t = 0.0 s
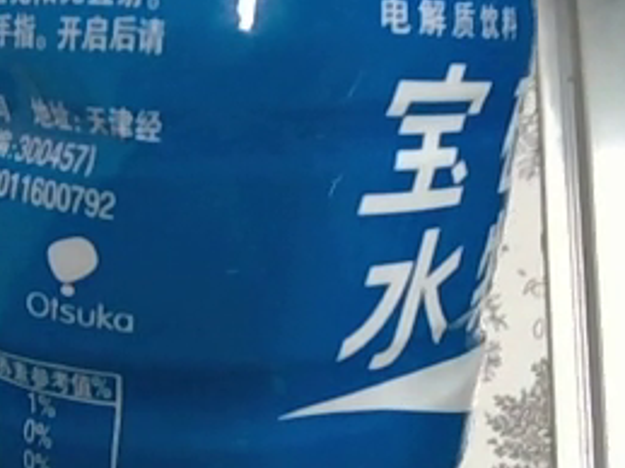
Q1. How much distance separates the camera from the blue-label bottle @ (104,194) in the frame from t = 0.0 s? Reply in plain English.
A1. The blue-label bottle @ (104,194) in the frame from t = 0.0 s lies at roughly 6.5 centimetres from the camera.

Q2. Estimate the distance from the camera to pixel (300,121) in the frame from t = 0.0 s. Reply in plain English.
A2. The z-distance from the camera to pixel (300,121) in the frame from t = 0.0 s is 6.6 centimetres.

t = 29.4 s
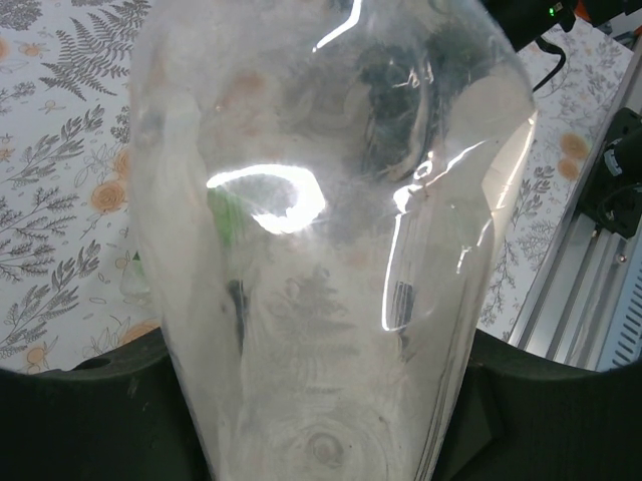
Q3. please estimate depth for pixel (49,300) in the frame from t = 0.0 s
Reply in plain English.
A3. In camera coordinates, pixel (49,300) in the frame from t = 0.0 s has a depth of 6.7 centimetres.

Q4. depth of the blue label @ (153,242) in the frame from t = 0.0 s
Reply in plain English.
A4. The picture puts the blue label @ (153,242) in the frame from t = 0.0 s at a depth of 6.5 centimetres.

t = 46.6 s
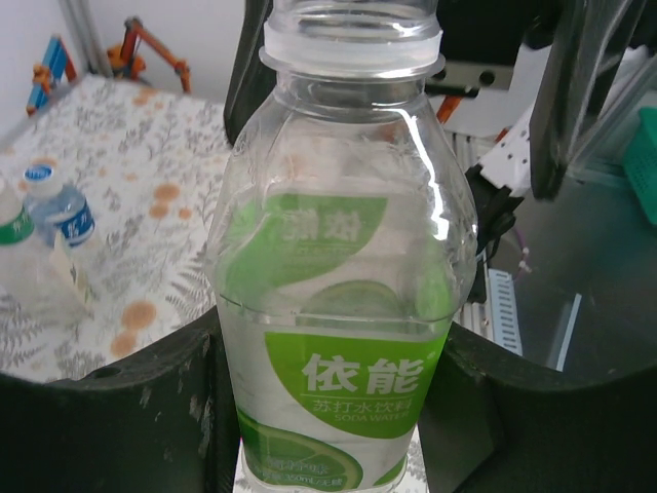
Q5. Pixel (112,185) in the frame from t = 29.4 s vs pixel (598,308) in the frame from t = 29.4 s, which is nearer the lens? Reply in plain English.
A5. Of pixel (112,185) in the frame from t = 29.4 s and pixel (598,308) in the frame from t = 29.4 s, the shallower in depth is pixel (112,185) in the frame from t = 29.4 s.

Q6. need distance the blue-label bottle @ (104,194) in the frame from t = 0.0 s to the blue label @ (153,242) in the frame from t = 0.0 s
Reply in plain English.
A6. The blue-label bottle @ (104,194) in the frame from t = 0.0 s and the blue label @ (153,242) in the frame from t = 0.0 s sit about 0.5 centimetres from each other.

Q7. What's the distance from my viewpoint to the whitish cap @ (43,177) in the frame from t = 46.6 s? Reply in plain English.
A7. The camera is separated from the whitish cap @ (43,177) in the frame from t = 46.6 s by 41.2 centimetres.

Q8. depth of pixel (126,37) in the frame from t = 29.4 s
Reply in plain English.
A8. By my estimate, pixel (126,37) in the frame from t = 29.4 s is 41.7 centimetres from the camera.

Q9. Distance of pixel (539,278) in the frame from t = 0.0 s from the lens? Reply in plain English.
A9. Pixel (539,278) in the frame from t = 0.0 s sits 40.7 centimetres from the camera.

